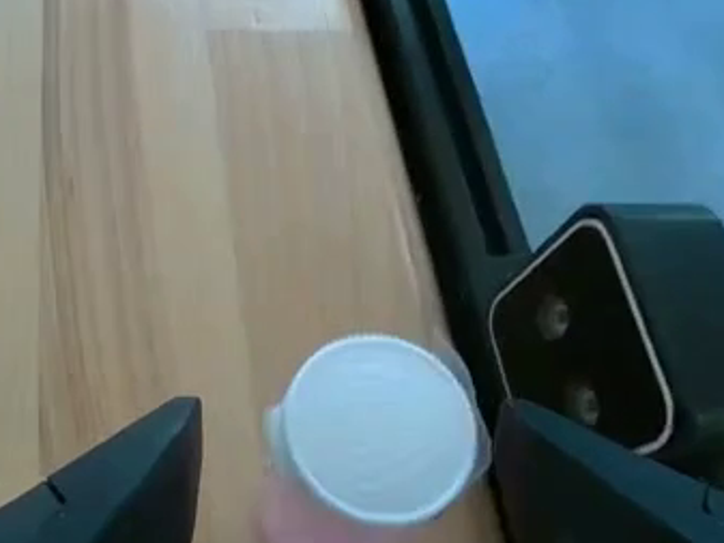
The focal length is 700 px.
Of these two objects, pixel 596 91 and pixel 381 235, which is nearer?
pixel 381 235

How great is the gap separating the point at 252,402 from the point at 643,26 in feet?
5.511

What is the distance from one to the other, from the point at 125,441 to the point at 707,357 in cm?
9.3

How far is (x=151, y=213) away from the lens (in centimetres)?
17.5

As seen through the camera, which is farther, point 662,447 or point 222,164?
point 222,164

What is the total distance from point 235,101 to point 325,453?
0.442 ft

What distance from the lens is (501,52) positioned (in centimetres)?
146.8

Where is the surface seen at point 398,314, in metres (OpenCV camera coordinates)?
(0.009, 0.011, 0.177)

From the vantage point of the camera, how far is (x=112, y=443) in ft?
0.277

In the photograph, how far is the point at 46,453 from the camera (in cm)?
13.9

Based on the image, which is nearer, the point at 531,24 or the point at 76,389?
the point at 76,389

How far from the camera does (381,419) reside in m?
0.095

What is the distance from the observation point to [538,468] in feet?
0.303

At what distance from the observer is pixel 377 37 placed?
0.768 ft

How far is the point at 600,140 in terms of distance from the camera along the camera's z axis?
1402 millimetres

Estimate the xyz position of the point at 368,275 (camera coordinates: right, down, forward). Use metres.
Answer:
(0.001, 0.001, 0.181)

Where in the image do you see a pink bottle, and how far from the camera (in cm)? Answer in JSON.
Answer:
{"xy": [370, 449], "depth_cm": 9.3}

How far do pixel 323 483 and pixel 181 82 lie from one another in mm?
145
